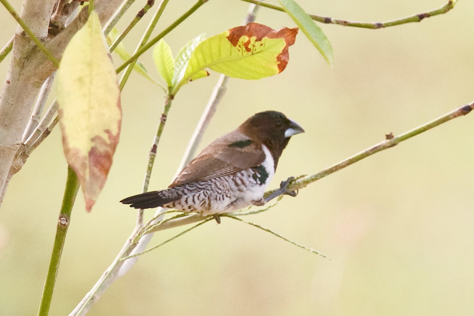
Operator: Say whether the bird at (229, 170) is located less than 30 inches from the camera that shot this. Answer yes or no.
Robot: yes
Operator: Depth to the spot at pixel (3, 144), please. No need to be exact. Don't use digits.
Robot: nine inches
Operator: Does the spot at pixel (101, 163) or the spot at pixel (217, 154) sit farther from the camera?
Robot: the spot at pixel (217, 154)
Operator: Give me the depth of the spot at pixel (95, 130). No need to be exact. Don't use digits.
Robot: seven inches
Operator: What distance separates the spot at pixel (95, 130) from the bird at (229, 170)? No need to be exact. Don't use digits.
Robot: eight inches
